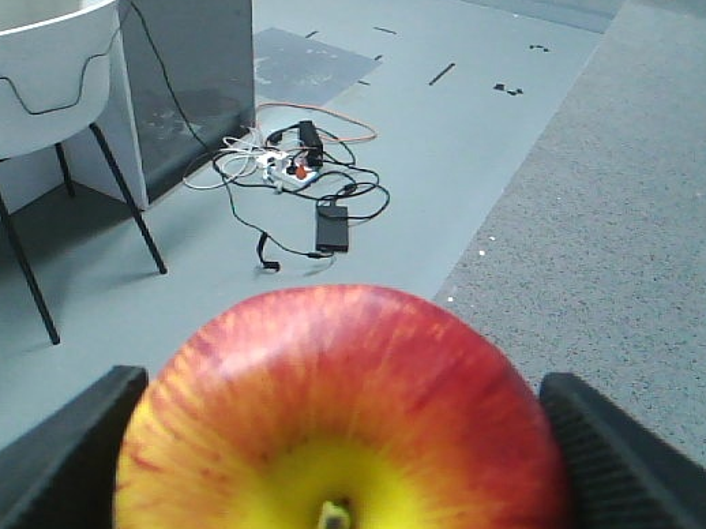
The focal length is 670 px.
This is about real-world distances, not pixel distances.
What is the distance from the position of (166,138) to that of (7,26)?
0.538 m

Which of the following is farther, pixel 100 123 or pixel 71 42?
pixel 100 123

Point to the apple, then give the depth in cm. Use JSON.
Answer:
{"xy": [342, 449], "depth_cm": 9.7}

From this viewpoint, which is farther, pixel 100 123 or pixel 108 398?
pixel 100 123

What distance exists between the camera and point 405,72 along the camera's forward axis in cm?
302.1

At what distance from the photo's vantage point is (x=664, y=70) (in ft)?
3.788

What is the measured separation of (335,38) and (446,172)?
1212 mm

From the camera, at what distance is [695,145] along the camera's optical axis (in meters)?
0.966

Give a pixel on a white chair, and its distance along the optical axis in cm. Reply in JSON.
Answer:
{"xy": [8, 67], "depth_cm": 134.2}

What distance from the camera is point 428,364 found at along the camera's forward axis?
100mm

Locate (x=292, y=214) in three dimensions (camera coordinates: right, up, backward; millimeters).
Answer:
(-197, 162, -2174)

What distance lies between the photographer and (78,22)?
4.515 feet

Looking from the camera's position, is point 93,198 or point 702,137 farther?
point 93,198

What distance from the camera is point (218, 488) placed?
0.093 metres

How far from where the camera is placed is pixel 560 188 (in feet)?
2.812

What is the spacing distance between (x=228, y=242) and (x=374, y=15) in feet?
6.495

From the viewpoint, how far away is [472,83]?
9.773 feet

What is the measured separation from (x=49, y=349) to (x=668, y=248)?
57.98 inches

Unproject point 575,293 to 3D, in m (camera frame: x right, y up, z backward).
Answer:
(0.232, -0.030, -0.707)

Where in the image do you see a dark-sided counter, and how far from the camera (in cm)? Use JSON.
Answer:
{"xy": [186, 53], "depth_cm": 207.7}
